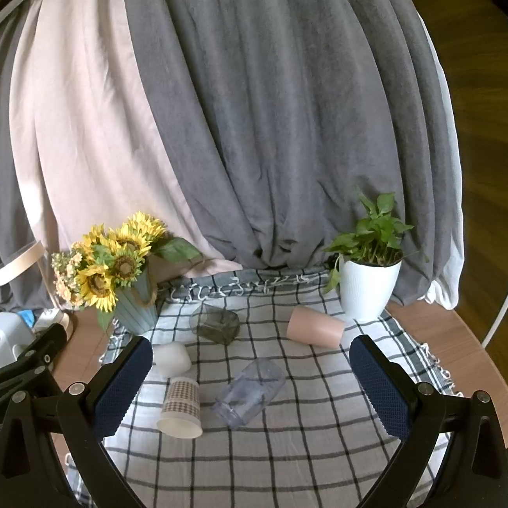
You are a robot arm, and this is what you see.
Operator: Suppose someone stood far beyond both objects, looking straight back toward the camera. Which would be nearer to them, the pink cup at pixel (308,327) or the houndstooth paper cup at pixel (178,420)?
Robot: the pink cup
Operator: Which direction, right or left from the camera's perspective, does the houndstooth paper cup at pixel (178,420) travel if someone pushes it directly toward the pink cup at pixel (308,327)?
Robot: right
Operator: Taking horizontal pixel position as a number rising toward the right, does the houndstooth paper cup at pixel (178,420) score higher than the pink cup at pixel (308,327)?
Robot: no
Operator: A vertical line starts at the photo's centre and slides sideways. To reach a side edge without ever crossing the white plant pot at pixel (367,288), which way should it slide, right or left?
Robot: left
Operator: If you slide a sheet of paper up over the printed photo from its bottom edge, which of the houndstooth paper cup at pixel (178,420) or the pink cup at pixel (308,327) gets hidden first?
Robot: the houndstooth paper cup
